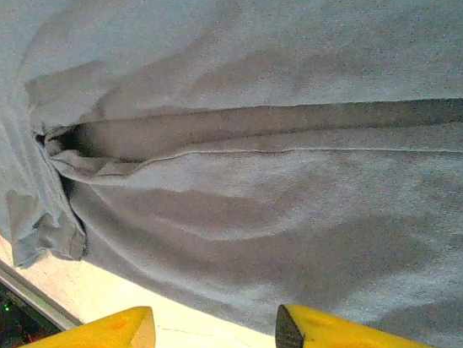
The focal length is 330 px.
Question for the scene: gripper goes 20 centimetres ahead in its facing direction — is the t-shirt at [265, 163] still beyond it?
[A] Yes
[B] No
B
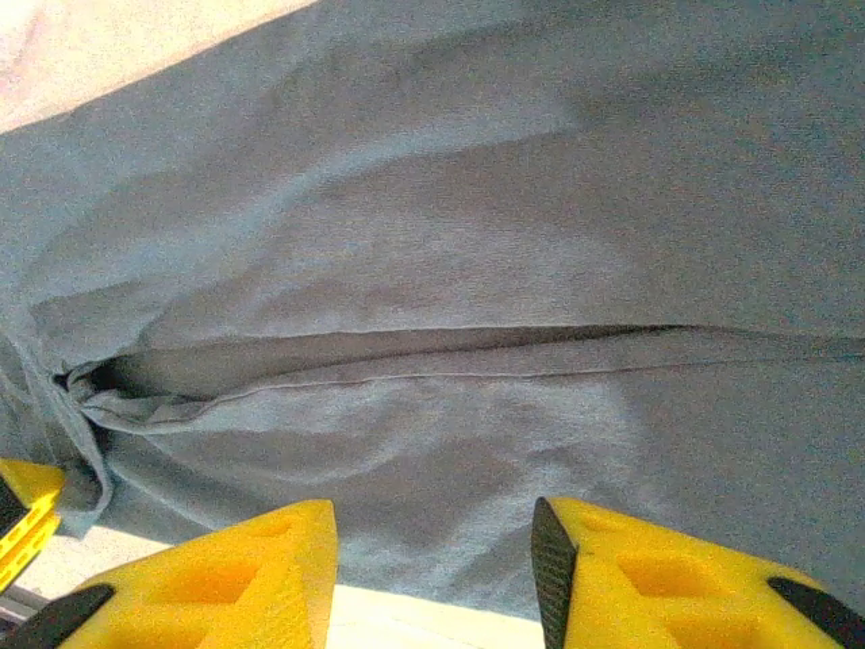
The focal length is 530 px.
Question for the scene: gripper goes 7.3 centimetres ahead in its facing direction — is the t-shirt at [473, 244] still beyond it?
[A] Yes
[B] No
A
